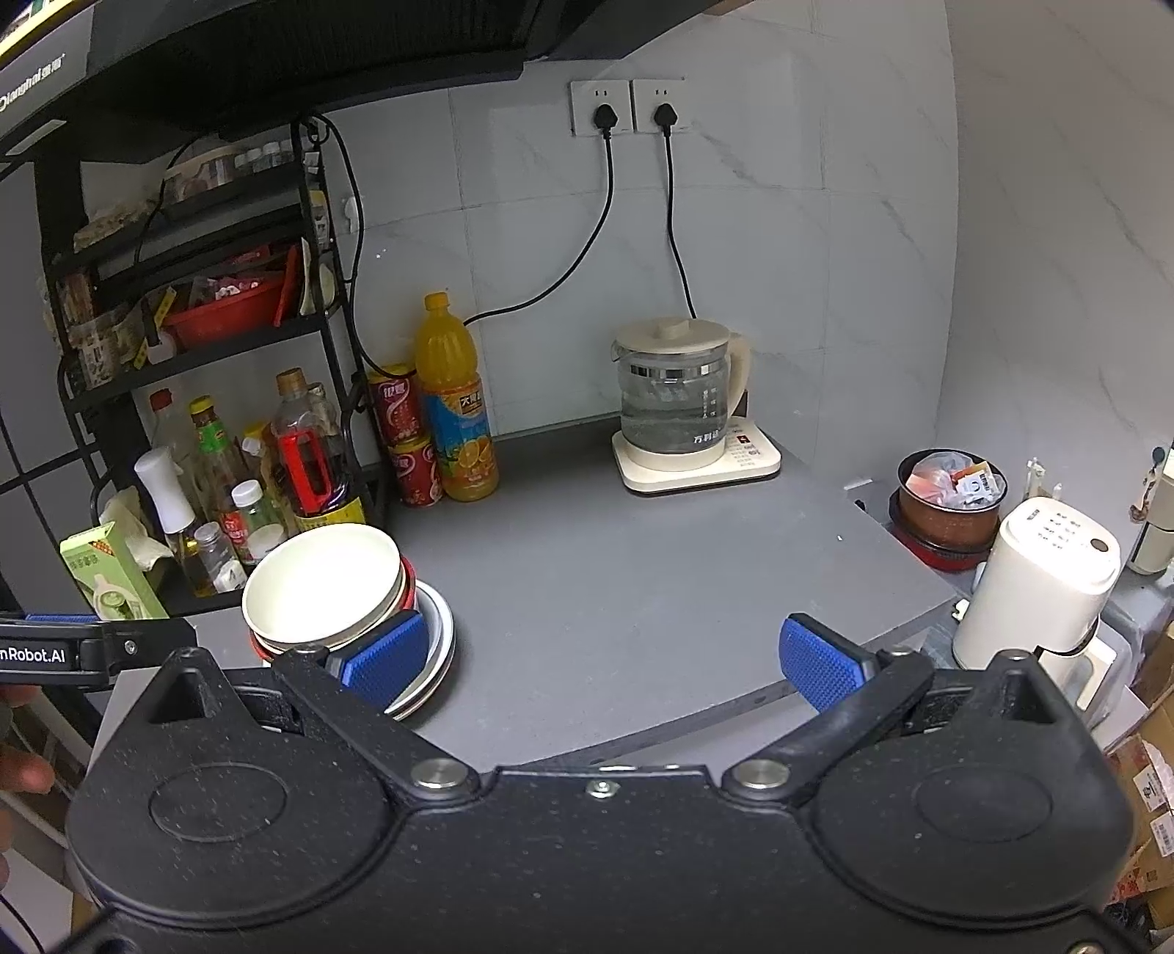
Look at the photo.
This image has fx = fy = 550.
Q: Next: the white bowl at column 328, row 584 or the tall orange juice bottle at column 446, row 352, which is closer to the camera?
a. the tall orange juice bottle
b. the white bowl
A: b. the white bowl
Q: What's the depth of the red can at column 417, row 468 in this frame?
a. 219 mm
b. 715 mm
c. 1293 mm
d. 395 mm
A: b. 715 mm
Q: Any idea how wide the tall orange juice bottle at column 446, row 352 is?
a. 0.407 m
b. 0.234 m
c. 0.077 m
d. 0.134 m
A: c. 0.077 m
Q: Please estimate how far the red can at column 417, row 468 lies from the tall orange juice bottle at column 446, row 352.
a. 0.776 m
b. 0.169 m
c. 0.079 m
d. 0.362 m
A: b. 0.169 m
